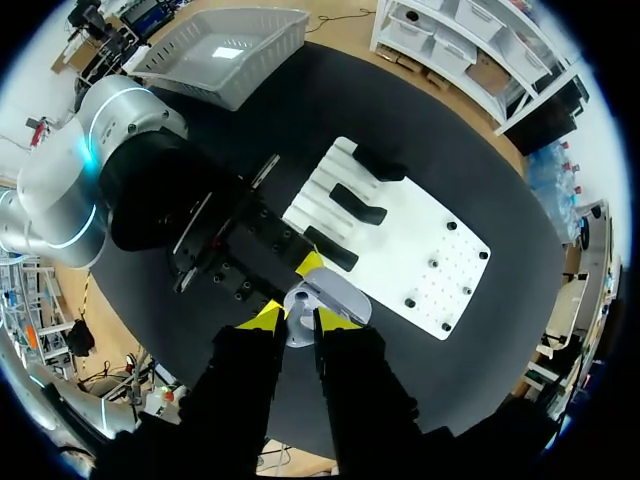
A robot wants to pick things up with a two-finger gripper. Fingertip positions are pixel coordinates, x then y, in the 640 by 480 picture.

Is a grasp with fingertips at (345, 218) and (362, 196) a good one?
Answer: Yes

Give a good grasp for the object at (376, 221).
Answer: [[345, 222], [363, 193]]

